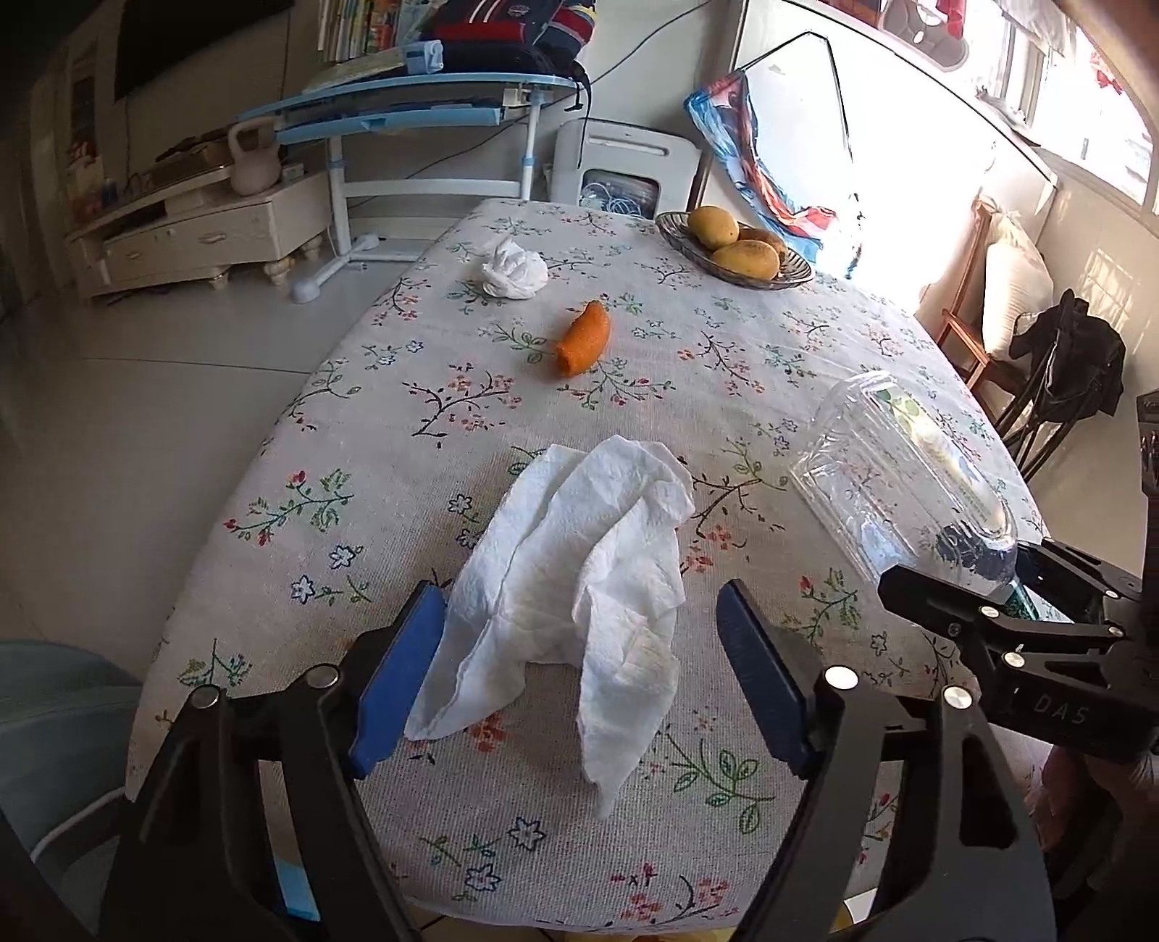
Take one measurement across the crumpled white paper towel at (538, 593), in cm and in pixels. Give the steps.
True size ≈ 6.2 cm
Endpoints: (465, 563), (673, 649)
Size in pixels = sqrt((673 - 465)^2 + (649 - 563)^2) = 225 px
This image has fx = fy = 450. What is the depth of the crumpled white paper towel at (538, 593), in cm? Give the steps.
Distance from the camera = focal length * true size / size in pixels = 450 * 6.2 / 225 = 12.4 cm
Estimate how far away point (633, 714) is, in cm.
9.9
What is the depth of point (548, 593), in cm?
12.6
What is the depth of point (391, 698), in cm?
7.4
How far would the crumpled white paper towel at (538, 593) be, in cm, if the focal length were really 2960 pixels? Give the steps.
Distance from the camera = focal length * true size / size in pixels = 2960 * 6.2 / 225 = 81.6 cm
